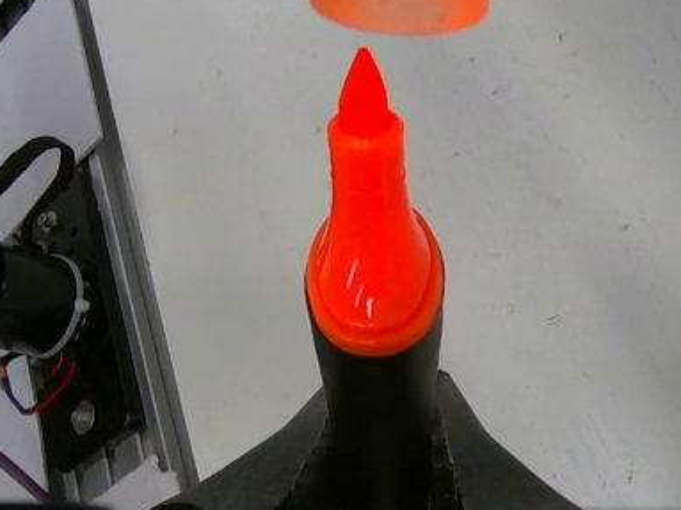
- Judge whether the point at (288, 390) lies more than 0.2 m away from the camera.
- Yes.
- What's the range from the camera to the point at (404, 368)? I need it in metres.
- Close to 0.086 m.
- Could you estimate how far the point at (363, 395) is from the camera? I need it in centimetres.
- Its depth is about 8.9 cm.
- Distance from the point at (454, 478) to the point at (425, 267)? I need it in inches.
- Roughly 1.1 in.
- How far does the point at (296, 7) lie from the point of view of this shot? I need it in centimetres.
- Its depth is about 42.0 cm.
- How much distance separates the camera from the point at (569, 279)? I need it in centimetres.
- It's 27.0 cm away.
